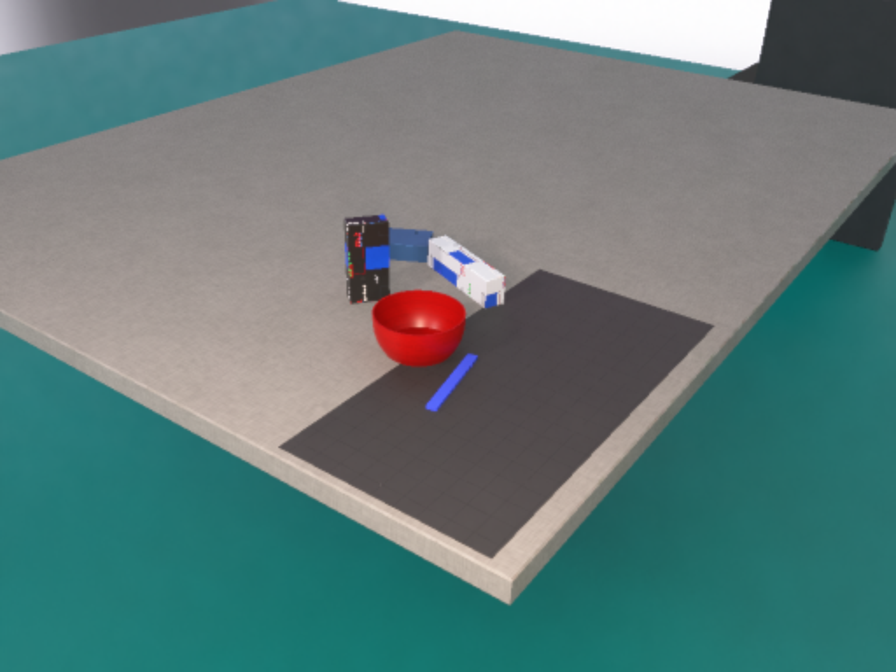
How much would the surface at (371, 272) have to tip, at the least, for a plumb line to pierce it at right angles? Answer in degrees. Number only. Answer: 90
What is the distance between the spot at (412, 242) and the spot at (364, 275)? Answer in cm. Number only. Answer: 13.7
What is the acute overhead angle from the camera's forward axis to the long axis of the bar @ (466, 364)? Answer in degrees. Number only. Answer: 23
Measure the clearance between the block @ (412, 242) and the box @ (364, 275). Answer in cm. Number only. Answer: 8.9
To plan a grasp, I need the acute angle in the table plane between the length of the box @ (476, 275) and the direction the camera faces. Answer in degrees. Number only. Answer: 33
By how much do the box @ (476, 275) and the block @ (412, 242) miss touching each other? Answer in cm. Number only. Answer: 1.0
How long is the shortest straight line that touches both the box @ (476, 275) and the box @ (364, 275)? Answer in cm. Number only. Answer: 8.2
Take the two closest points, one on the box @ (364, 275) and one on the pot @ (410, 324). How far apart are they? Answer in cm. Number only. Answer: 6.8
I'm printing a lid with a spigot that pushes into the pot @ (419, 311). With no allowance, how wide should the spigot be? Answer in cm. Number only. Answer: 9.8
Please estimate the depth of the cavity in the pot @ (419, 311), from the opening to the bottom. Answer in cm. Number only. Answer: 4.2
